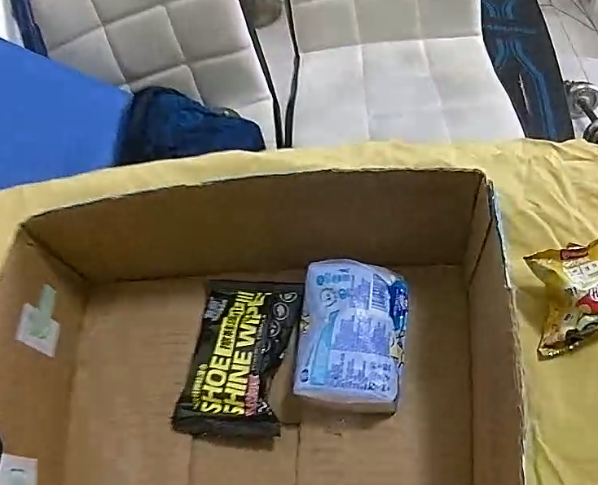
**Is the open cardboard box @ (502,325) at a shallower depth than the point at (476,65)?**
Yes.

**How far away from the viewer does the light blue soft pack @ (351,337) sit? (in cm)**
About 31.0cm.

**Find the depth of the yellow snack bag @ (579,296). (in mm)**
About 299mm.

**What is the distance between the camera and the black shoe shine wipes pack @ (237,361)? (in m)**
About 0.341m.

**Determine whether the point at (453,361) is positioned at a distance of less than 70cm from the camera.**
Yes.

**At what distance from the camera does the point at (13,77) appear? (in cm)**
About 67.6cm.

